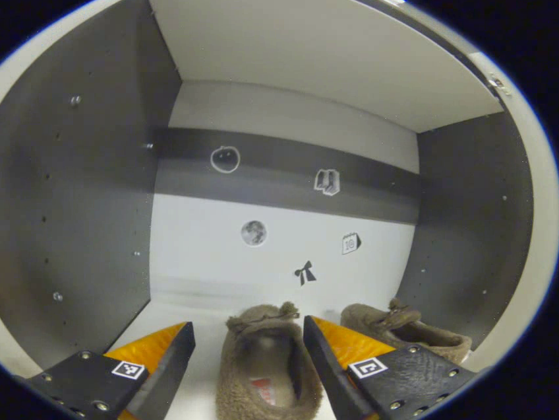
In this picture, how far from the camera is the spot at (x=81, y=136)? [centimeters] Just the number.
9
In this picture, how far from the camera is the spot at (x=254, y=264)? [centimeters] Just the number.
31
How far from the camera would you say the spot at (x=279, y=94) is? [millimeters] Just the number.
306
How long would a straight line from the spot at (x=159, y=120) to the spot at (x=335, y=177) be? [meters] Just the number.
0.28
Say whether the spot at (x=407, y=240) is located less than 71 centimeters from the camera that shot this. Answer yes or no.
Yes
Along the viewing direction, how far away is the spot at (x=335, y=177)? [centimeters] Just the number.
33
